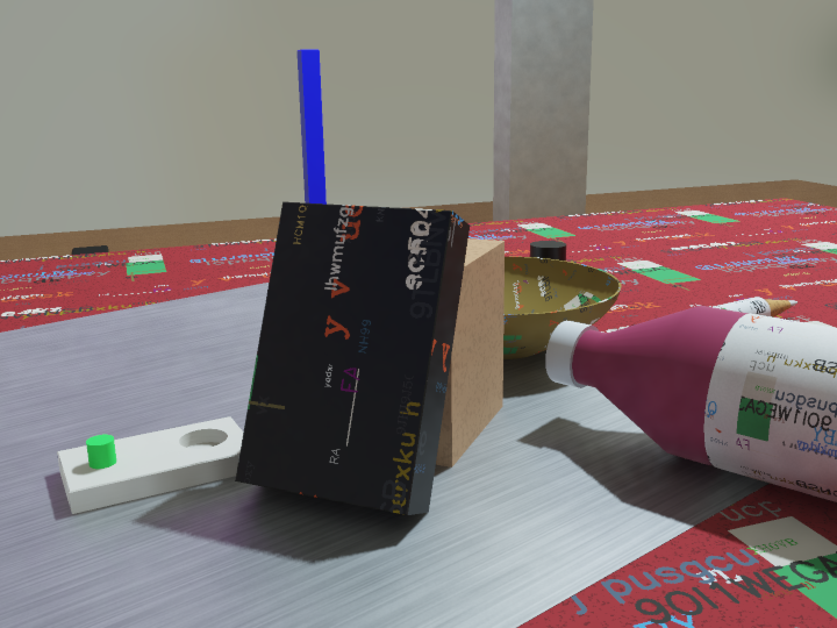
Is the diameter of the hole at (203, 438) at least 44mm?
no
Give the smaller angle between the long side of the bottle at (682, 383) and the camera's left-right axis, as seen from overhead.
40°
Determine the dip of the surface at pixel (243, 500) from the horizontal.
0°
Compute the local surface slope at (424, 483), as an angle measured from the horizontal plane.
90°
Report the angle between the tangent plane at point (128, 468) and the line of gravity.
90°
